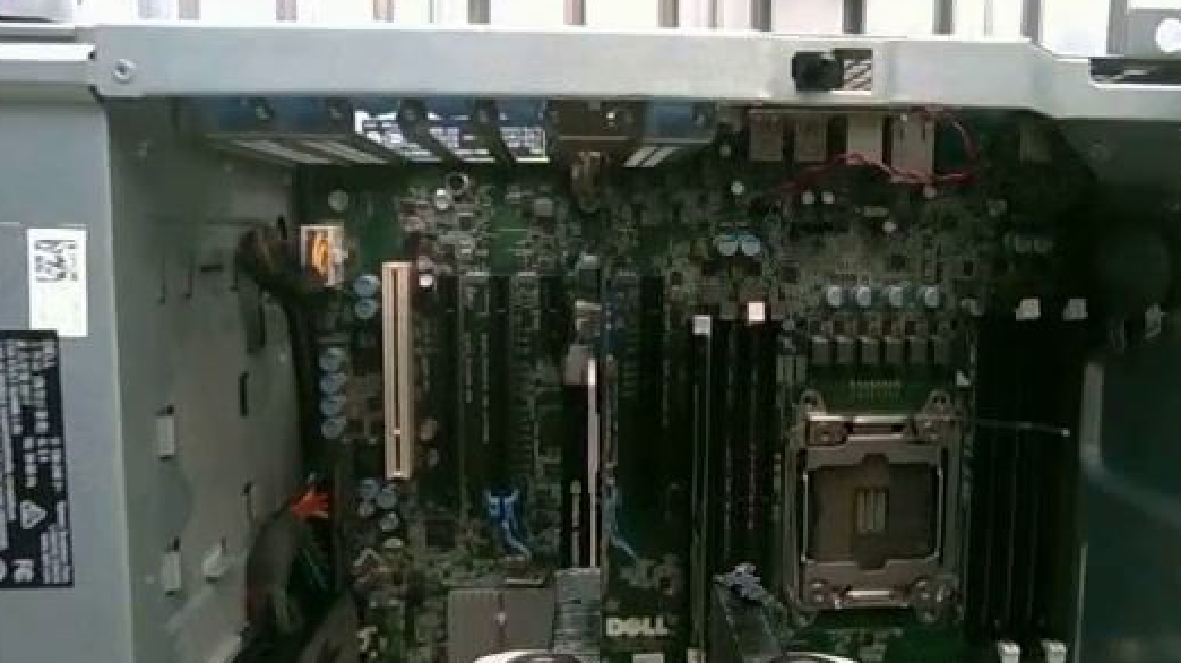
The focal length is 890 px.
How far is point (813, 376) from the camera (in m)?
0.373
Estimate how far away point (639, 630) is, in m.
0.380
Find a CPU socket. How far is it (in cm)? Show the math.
Pixel: (872, 483)
Edges: (872, 417), (872, 607)
Apparent span = 607 − 417 = 190 px
True span ≈ 8.2 cm
Distance = focal length × true span / apparent span = 890 × 8.2 / 190 = 38.4 cm
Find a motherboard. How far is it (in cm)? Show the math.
Pixel: (770, 351)
Edges: (336, 500), (1071, 439)
Apparent span = √((1071 − 336)² + (500 − 439)²) = 738 px
True span ≈ 31.0 cm
Distance = focal length × true span / apparent span = 890 × 31.0 / 738 = 37.4 cm
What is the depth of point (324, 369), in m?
0.355
